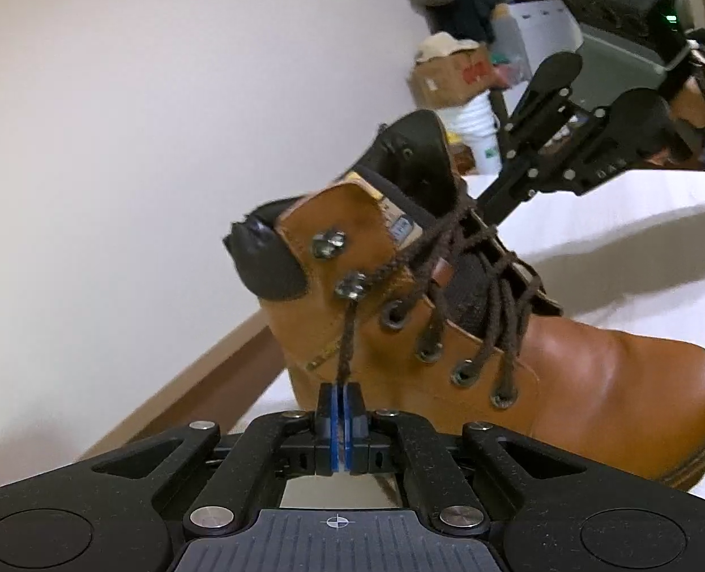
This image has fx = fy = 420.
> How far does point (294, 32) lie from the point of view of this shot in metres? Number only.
1.54
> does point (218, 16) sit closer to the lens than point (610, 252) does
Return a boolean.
False
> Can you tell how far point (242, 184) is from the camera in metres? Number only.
1.55
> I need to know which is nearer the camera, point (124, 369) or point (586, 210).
point (586, 210)
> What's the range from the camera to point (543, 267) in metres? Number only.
0.38
